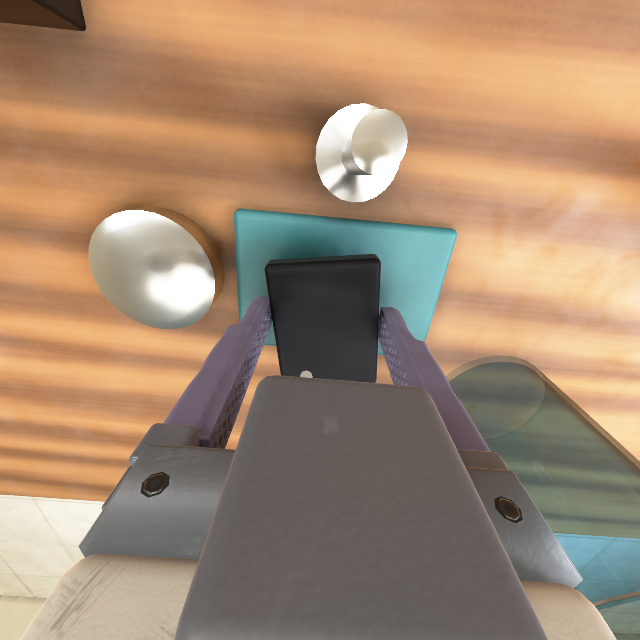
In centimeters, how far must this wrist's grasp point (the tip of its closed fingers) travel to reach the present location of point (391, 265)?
5.0

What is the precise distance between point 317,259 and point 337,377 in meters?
0.073

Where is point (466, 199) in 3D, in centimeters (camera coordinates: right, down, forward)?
(8.3, -6.8, 15.9)

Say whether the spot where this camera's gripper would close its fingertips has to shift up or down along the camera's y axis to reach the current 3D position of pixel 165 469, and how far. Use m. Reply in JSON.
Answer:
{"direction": "down", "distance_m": 0.033}

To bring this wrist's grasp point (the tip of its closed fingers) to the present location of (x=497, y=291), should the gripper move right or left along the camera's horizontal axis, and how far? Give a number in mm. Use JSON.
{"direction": "right", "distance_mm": 113}

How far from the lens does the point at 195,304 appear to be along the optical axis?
16.8cm

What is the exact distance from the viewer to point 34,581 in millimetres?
2132

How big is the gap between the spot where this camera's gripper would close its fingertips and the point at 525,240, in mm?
128

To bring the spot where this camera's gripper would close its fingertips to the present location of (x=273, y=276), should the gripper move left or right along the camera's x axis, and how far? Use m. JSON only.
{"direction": "left", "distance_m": 0.027}

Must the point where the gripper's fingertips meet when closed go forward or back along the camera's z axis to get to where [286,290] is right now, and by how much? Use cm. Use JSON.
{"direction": "back", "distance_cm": 2.1}

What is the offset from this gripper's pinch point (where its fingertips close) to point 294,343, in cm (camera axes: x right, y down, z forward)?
(-1.8, 1.7, -0.7)

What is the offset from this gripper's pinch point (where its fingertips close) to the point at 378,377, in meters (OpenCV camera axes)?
(0.042, 0.048, 0.049)

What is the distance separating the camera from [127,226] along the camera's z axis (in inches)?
5.84

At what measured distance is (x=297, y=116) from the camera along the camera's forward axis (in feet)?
0.470

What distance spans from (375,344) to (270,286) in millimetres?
68

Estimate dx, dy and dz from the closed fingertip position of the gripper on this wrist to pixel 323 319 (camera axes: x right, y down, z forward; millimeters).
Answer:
(-1, 3, -14)

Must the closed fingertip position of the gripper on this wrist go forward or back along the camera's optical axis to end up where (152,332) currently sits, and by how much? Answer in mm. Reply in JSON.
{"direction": "forward", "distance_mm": 34}

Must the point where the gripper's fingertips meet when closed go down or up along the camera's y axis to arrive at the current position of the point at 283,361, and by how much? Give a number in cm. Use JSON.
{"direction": "down", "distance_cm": 2.8}

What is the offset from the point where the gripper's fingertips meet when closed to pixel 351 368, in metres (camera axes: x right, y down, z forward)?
(0.016, 0.033, 0.001)

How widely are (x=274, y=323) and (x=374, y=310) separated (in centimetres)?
5.6
